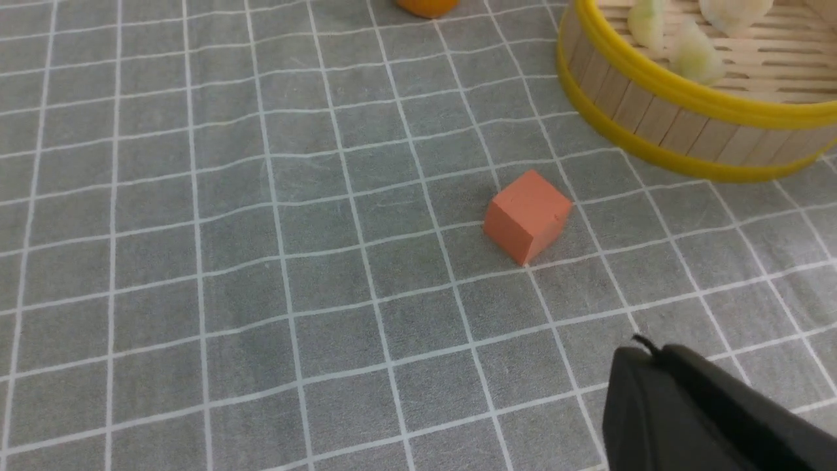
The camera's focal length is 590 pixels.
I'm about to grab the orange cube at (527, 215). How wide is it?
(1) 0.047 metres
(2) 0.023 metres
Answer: 1
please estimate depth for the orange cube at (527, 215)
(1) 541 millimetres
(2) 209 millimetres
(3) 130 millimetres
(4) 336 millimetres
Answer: 4
